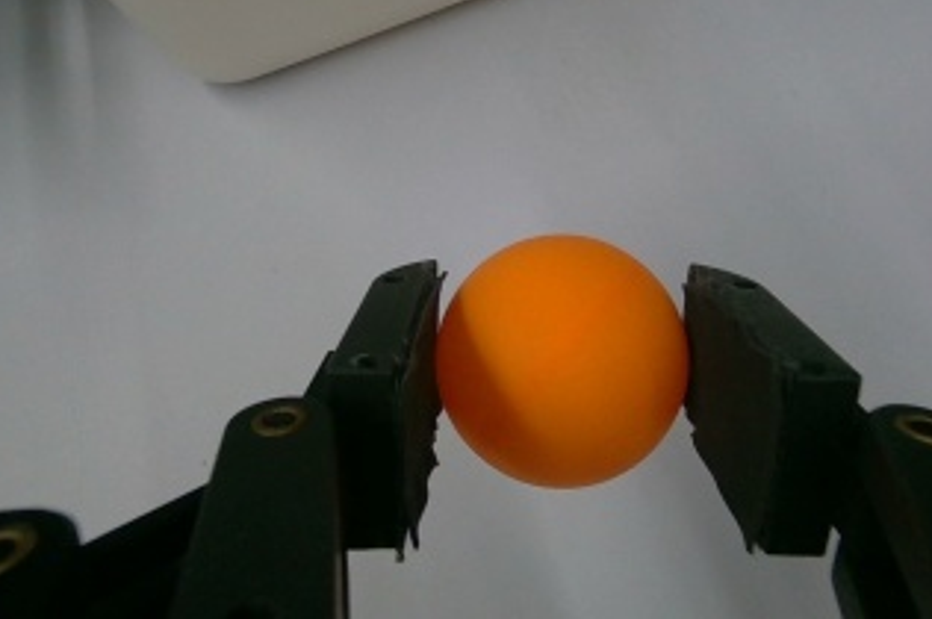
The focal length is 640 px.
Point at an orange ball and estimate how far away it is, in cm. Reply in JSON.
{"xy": [561, 334], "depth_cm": 8.4}
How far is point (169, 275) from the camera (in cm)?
25.1
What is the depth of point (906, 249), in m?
0.23
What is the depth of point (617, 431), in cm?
8.5
